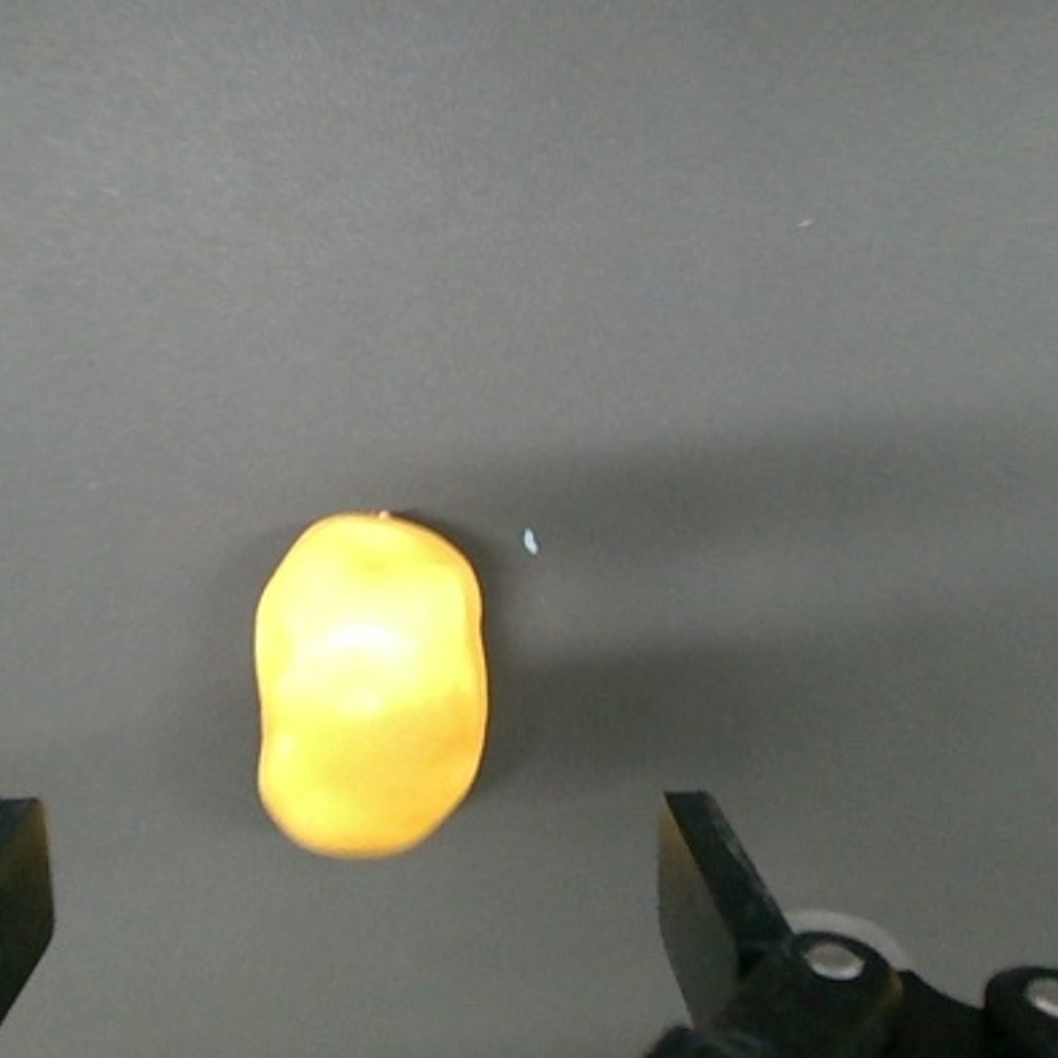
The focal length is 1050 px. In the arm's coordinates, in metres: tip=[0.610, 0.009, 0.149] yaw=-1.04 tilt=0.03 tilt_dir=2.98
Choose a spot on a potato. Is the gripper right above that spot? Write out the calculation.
Potato: at (367, 679)
Spot straight below the gripper: (389, 674)
Gap right in the image ≈ -0.005 m
Gap up in the image ≈ -0.001 m
Image right, in the arm's axes = (cos(yaw), sin(yaw)) = (cos(-1.04), sin(-1.04)) = (0.506, -0.862)
Image up, in the arm's axes = (-sin(yaw), cos(yaw)) = (0.862, 0.506)
Move = gap right × image right + gap up × image up = -0.005 × (0.506, -0.862) + (-0.001) × (0.862, 0.506) = (-0.003, 0.004) m
Goal = tip + move = (0.610, 0.009) + (-0.003, 0.004) = (0.607, 0.013) m
Length of the move = √((-0.003)² + 0.004²) = 0.005 m
Lined up (within 0.02 m)? 0.005 < 0.02, so yes
